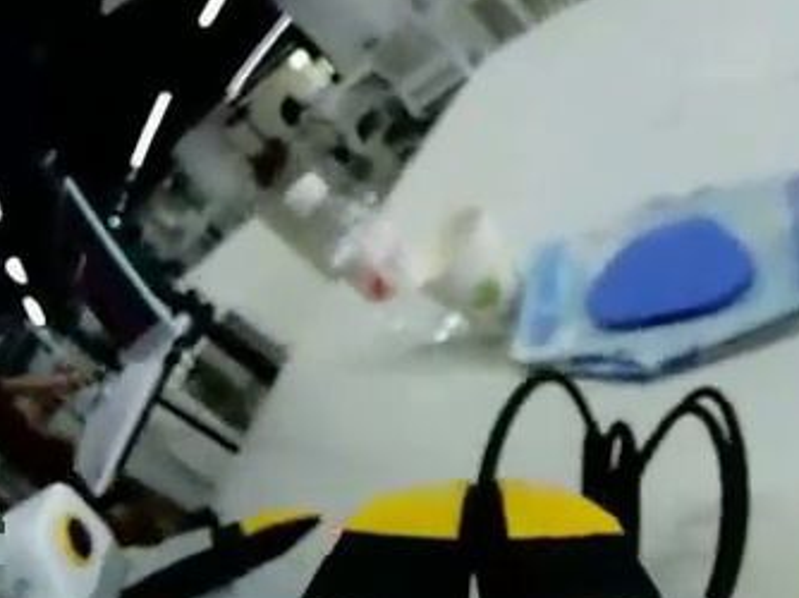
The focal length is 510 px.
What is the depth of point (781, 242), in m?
0.247
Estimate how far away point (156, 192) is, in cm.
521.3
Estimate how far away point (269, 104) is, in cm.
525.7
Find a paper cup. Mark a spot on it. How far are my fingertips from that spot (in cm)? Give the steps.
Where the fingertips would meet: at (517, 467), depth ≈ 12.8 cm
Paper cup: at (467, 261), depth ≈ 33.8 cm
Ahead = object depth − fingertip depth = 33.8 − 12.8 = 21.0 cm
Right of the fingertips ≈ -1.6 cm
Down from the fingertips ≈ -5.4 cm
Distance = √(ahead² + right² + down²) = √(21.0² + (-1.6)² + (-5.4)²) = 21.7 cm
